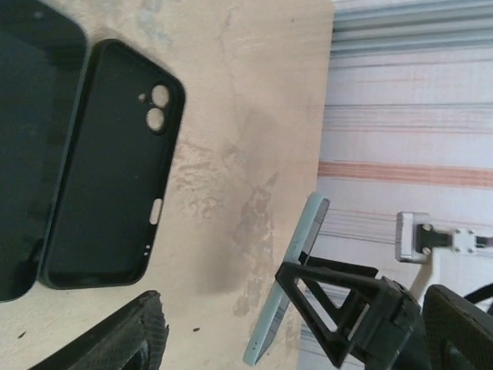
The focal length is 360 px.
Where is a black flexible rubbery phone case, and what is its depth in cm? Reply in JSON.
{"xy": [102, 235], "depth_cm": 22.1}
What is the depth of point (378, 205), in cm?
61.3
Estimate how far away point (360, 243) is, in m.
0.619
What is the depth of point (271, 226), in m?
0.448
